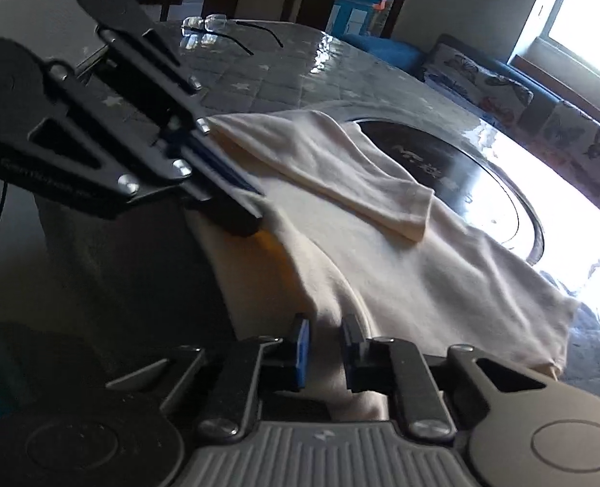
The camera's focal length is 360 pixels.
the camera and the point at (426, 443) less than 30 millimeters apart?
no
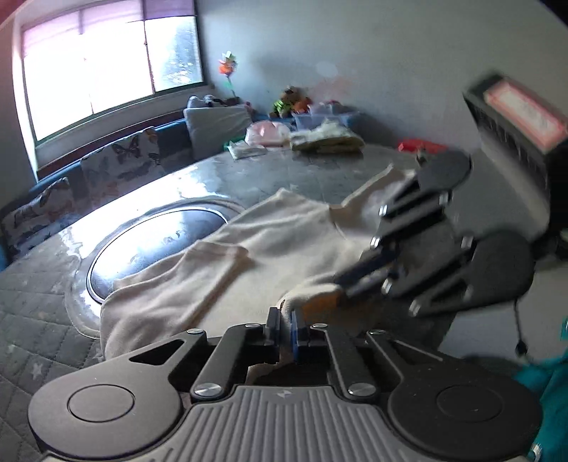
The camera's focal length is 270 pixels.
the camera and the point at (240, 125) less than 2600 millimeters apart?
yes
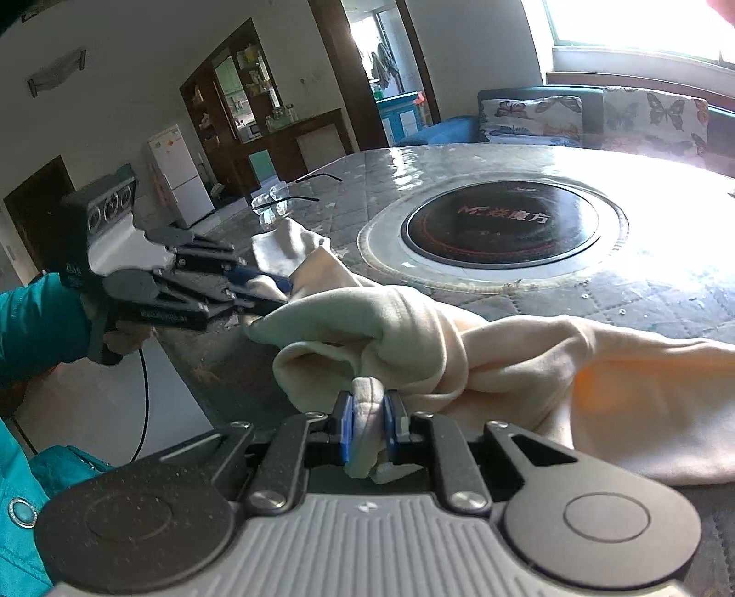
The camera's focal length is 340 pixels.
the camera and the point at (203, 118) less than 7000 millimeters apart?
yes
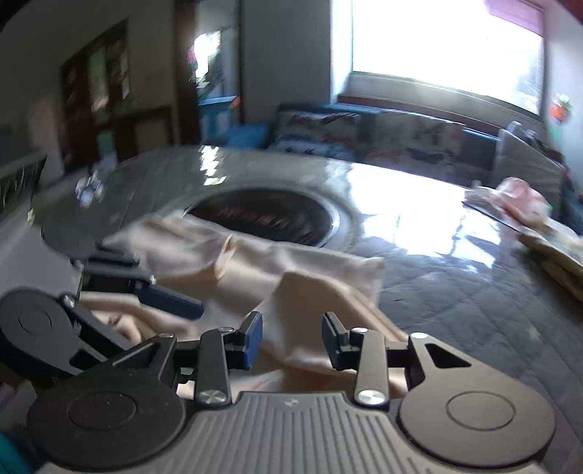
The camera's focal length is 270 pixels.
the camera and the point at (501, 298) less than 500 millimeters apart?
yes
